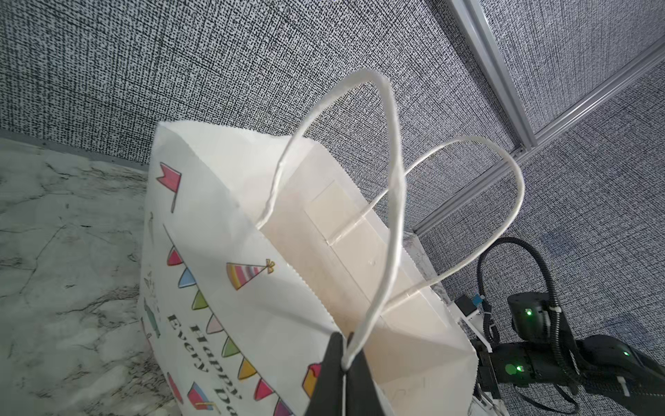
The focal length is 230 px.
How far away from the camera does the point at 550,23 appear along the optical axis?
45.8cm

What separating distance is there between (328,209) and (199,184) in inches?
4.82

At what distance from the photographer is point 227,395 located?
0.144 meters

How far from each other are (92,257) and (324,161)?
11.62 inches

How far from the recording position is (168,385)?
25.3 cm

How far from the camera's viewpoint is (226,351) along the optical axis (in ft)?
0.441

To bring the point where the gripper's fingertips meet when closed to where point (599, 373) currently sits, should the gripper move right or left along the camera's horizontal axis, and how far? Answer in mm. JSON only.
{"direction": "right", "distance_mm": 344}

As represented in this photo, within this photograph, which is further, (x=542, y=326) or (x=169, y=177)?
(x=542, y=326)

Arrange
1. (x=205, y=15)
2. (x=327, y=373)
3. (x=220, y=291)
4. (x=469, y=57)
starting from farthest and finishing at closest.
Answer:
(x=469, y=57)
(x=205, y=15)
(x=220, y=291)
(x=327, y=373)

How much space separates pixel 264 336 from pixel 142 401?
233 mm

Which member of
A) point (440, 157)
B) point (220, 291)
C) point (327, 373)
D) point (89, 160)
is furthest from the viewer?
point (440, 157)

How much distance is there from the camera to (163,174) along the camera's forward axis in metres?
0.130

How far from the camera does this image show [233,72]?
35.6 cm

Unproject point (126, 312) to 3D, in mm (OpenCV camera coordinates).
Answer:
(-242, 108, 264)

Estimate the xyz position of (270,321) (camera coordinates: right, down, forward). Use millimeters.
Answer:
(-33, 51, 115)

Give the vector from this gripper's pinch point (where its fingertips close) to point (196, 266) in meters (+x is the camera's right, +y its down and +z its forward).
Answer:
(-0.080, -0.022, 0.038)

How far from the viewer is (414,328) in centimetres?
20.0

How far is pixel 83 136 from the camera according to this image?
1.115 feet

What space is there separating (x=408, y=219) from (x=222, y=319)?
0.797 m

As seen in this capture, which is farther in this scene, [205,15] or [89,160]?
[89,160]

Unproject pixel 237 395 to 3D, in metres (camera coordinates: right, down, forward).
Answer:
(-0.060, 0.102, 0.138)

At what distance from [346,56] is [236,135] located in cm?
31.3

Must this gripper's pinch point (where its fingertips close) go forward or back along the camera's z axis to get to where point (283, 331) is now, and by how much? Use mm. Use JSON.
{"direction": "forward", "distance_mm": 17}

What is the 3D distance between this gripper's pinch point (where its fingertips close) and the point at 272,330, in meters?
0.038

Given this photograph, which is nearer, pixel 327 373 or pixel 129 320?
pixel 327 373

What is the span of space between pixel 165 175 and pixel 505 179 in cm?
90.8

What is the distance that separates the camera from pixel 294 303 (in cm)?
10.8
